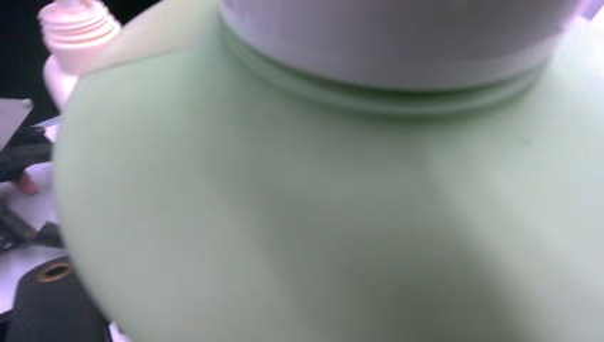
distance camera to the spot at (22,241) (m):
0.252
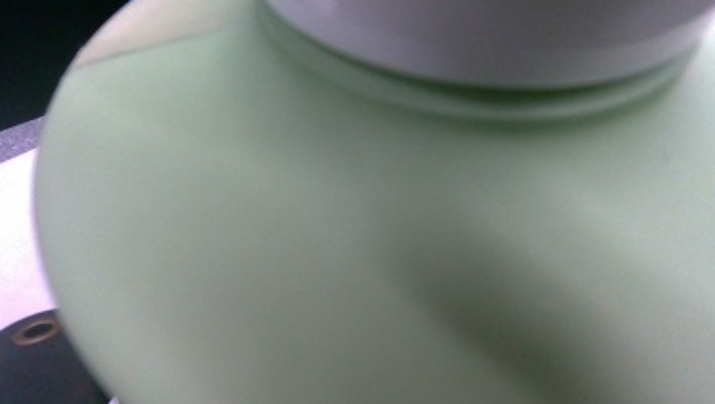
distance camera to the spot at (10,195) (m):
0.344
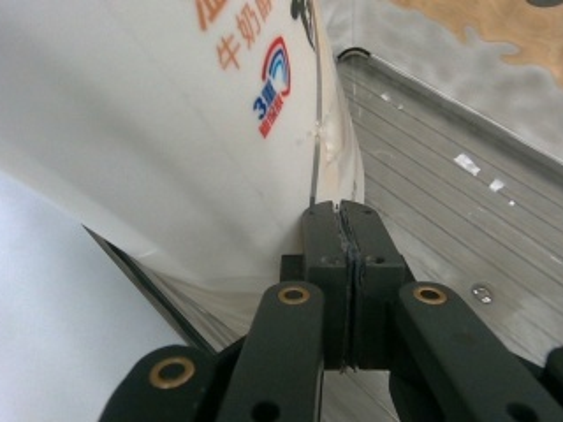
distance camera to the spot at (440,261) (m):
0.154
